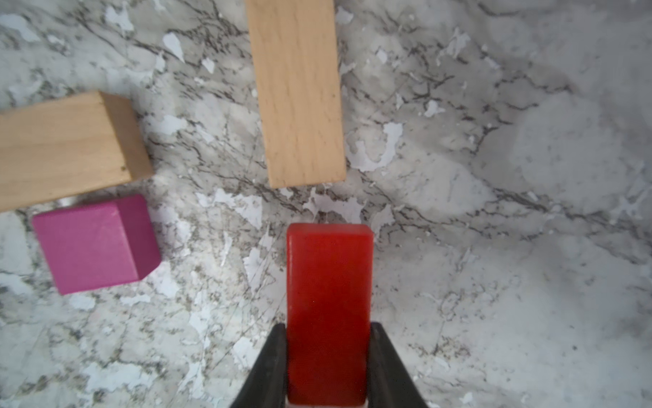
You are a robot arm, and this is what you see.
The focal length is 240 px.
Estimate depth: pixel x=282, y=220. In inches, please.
4.2 in
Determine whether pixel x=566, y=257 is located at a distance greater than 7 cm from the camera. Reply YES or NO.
YES
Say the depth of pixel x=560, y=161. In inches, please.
4.5 in
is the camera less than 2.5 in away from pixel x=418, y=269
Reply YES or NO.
NO
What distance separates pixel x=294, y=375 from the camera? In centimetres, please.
8.5 cm
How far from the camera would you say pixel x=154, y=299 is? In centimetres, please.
10.8 cm
